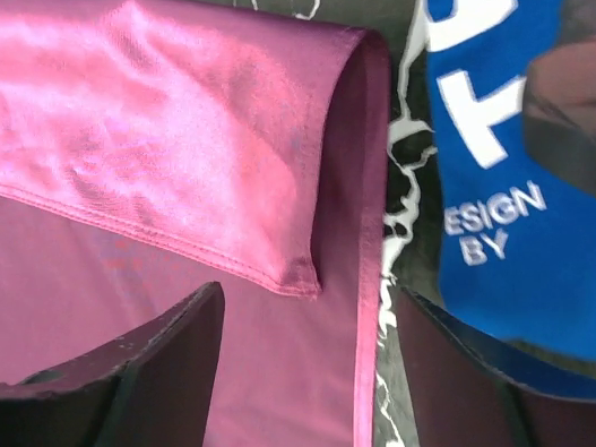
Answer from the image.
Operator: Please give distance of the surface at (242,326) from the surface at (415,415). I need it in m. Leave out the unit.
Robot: 0.094
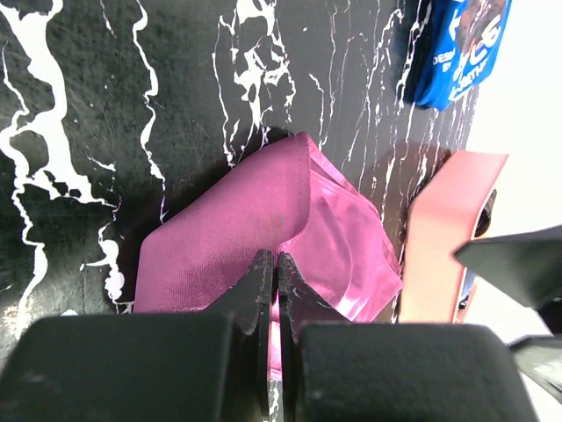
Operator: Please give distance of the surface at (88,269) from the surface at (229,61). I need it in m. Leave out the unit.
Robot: 0.113
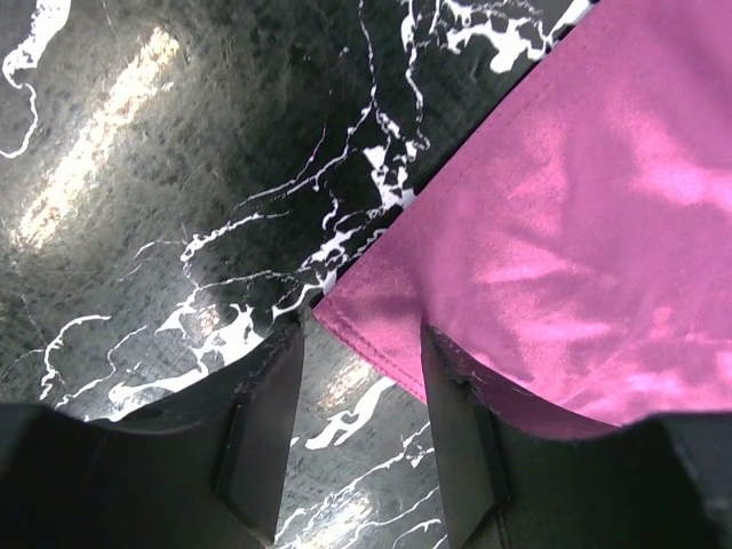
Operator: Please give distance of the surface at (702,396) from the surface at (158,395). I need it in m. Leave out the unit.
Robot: 0.237
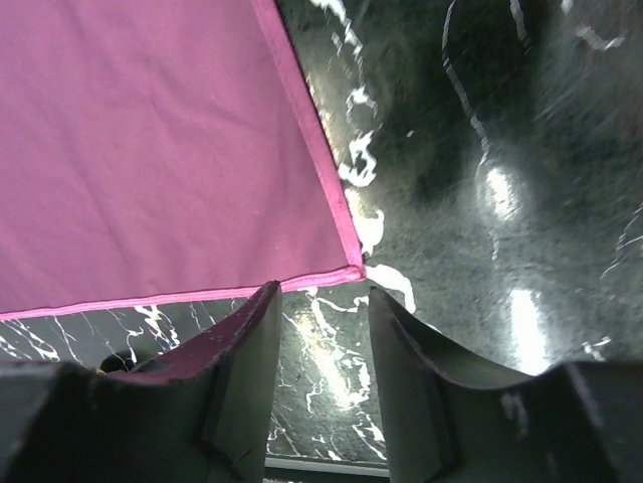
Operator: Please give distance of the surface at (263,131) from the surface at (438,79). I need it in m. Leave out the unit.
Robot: 0.074
